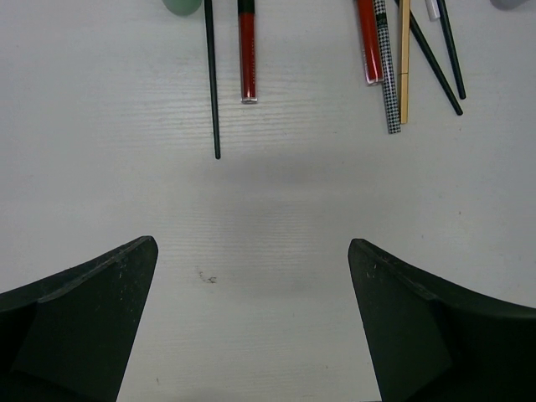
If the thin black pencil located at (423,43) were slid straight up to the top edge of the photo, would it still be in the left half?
no
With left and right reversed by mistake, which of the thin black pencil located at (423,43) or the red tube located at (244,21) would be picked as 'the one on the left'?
the thin black pencil
